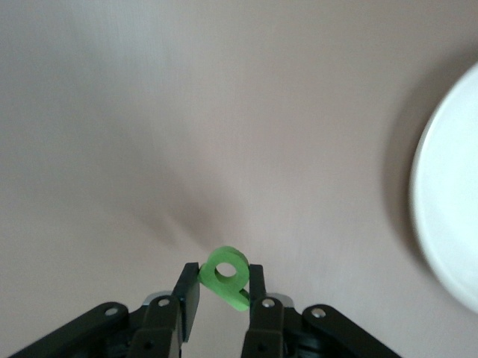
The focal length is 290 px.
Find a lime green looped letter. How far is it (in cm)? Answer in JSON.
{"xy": [228, 287], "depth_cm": 15.0}
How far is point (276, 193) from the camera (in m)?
0.205
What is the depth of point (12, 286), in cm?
19.1
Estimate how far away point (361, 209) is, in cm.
21.3
